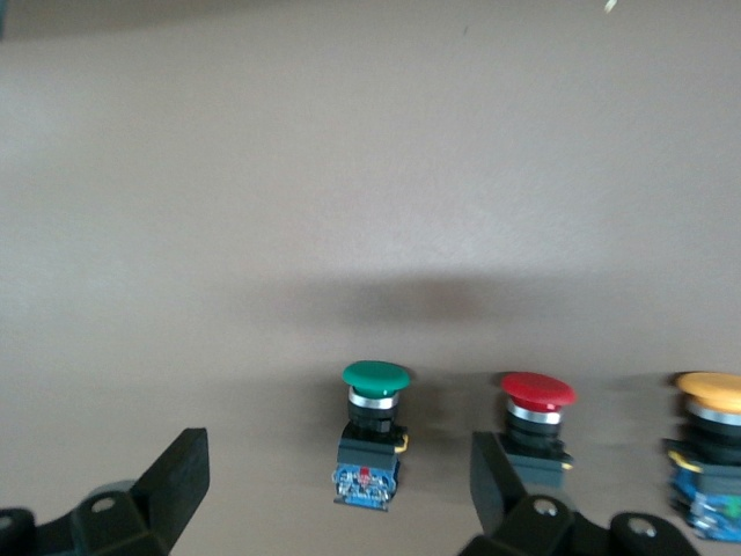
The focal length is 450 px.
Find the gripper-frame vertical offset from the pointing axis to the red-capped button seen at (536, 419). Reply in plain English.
Go 23 mm down.
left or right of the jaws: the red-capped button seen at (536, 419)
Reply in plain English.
Right, judging by the image.
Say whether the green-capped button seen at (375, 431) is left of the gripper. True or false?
False.
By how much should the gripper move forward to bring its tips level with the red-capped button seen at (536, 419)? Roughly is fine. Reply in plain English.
Something like 69 mm.
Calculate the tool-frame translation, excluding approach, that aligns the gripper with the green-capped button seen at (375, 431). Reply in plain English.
You'd move 13 mm right and 37 mm down.
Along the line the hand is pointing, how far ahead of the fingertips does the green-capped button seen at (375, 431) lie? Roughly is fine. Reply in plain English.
87 mm or so.
